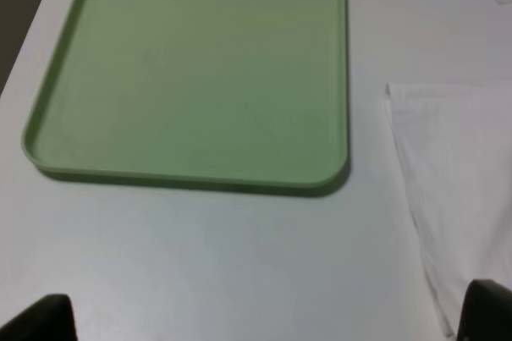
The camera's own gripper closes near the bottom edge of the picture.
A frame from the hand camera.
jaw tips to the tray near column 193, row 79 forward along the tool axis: 31.2cm.
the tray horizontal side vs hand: Left.
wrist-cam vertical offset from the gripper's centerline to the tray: Up: 0.4cm.
